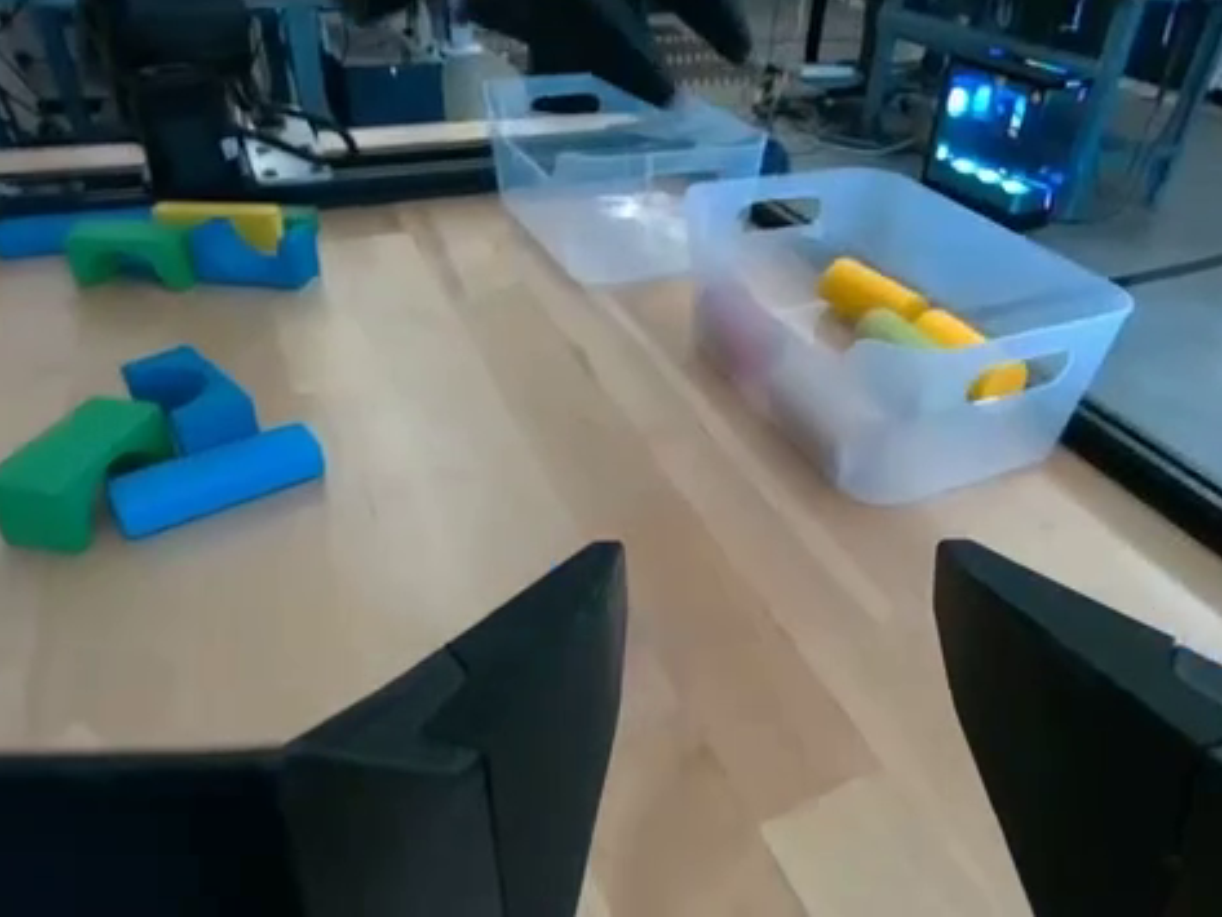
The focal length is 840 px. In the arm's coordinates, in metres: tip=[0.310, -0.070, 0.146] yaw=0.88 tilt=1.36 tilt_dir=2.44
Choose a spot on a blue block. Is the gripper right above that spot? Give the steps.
Blue block: pixel (164, 494)
Going straight down, the gripper lands: below the image
Error right in the image ~ -0.210 m
Error up in the image ~ 0.180 m
Image right, in the arm's axes = (cos(yaw), sin(yaw)) = (cos(0.88), sin(0.88)) = (0.637, 0.771)
Image up, in the arm's axes = (-sin(yaw), cos(yaw)) = (-0.771, 0.637)
Move = error right * image right + error up * image up = -0.210 * (0.637, 0.771) + 0.180 * (-0.771, 0.637) = (-0.273, -0.047) m
Goal = tip + move = (0.310, -0.070) + (-0.273, -0.047) = (0.037, -0.117) m
Length of the move = sqrt((-0.273)**2 + (-0.047)**2) = 0.277 m
Lined up (within 0.02 m)? 0.277 >= 0.02, so no
